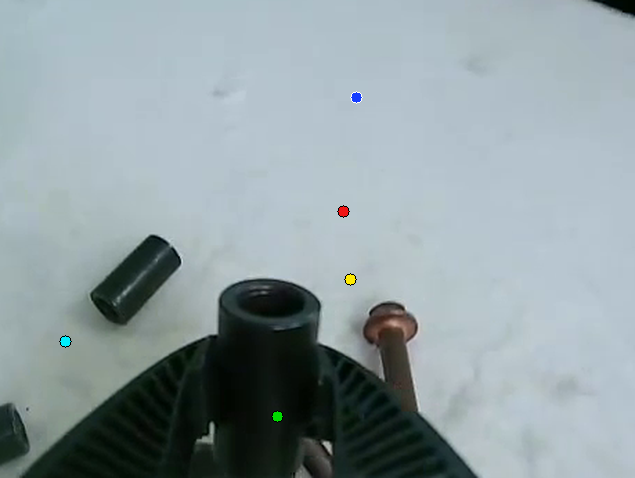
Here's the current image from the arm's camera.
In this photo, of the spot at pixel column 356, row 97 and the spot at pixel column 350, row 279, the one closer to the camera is the spot at pixel column 350, row 279.
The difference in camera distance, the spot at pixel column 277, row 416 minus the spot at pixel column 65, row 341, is -10.7 cm.
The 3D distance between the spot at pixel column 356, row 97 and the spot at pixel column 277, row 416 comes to 23.9 cm.
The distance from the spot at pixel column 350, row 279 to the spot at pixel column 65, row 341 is 11.5 cm.
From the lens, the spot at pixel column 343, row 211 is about 28.3 cm away.
